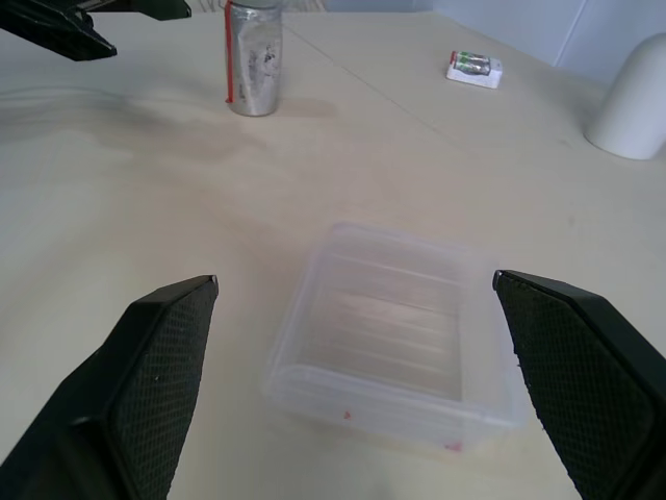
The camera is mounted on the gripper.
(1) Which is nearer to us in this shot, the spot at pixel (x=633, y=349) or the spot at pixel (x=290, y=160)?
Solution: the spot at pixel (x=633, y=349)
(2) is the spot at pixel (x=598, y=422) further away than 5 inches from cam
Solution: nope
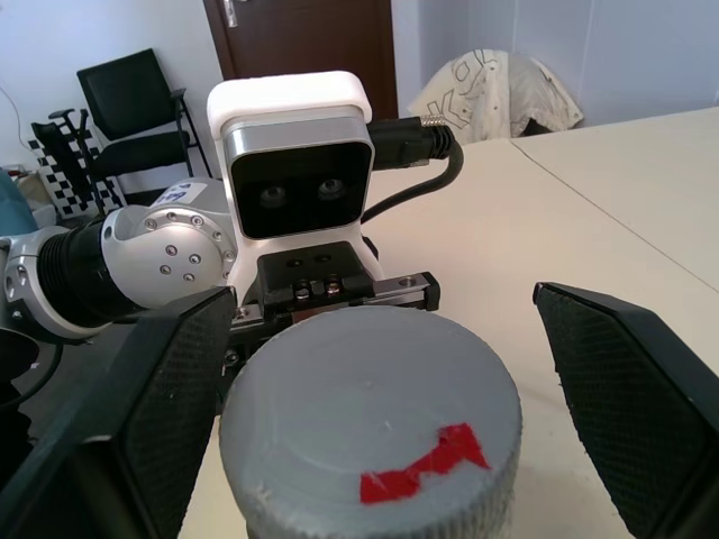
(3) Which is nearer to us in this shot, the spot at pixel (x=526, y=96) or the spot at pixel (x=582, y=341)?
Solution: the spot at pixel (x=582, y=341)
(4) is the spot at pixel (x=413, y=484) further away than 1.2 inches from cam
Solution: yep
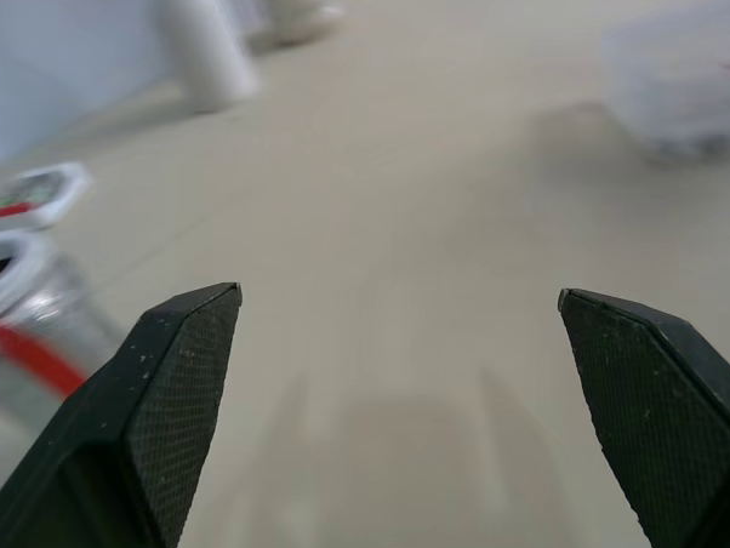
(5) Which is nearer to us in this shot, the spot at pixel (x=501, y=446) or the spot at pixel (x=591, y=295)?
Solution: the spot at pixel (x=591, y=295)
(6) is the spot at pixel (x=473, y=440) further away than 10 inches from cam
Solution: nope
